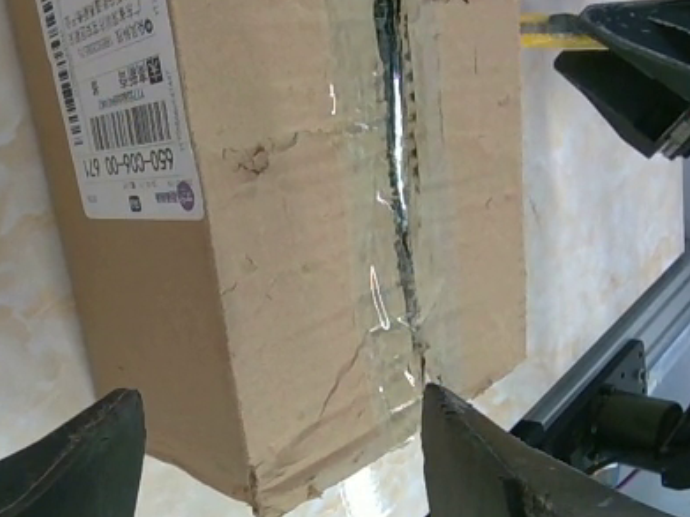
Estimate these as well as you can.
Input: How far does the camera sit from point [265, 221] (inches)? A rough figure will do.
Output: 8
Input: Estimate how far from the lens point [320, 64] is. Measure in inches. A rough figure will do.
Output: 8
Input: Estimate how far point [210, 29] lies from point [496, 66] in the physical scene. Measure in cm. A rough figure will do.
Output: 14
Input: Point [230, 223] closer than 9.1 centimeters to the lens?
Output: no
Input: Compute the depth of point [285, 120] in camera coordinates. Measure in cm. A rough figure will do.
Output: 20
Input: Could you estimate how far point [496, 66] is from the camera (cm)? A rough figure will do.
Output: 28
